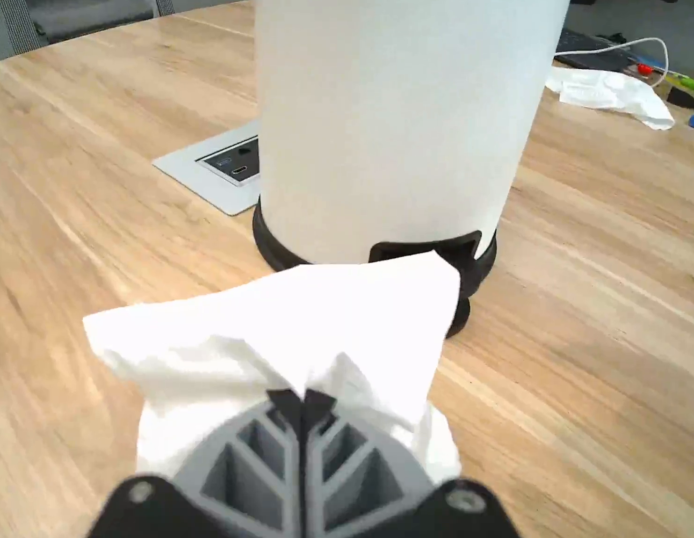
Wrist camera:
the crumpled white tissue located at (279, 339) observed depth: 4.4 inches.
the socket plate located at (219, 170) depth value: 15.6 inches.
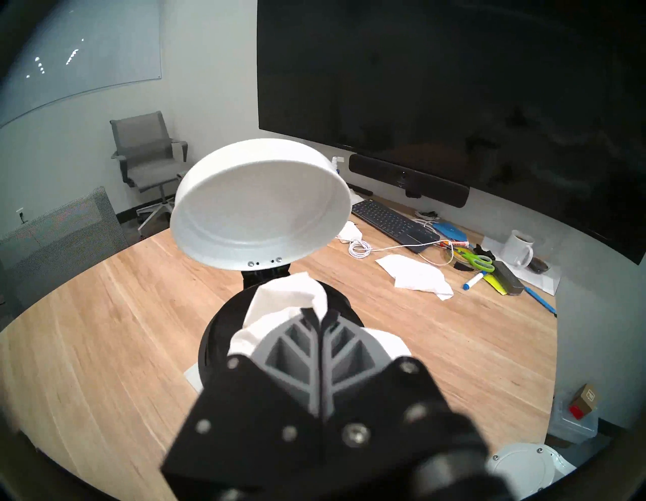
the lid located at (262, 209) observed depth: 10.8 inches.
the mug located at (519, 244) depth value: 28.4 inches.
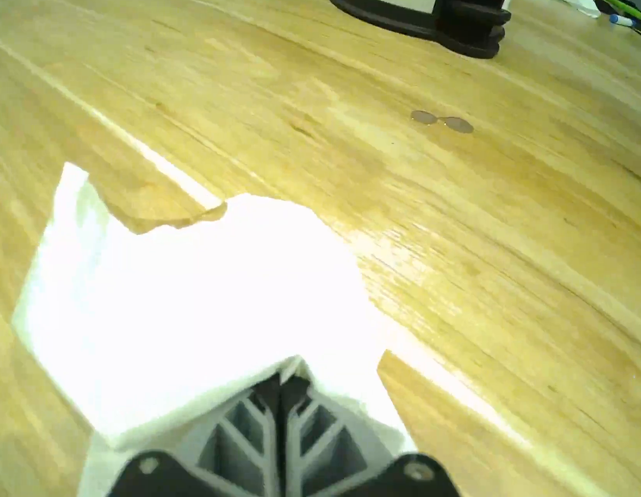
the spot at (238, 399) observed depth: 3.7 inches.
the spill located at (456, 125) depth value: 9.3 inches.
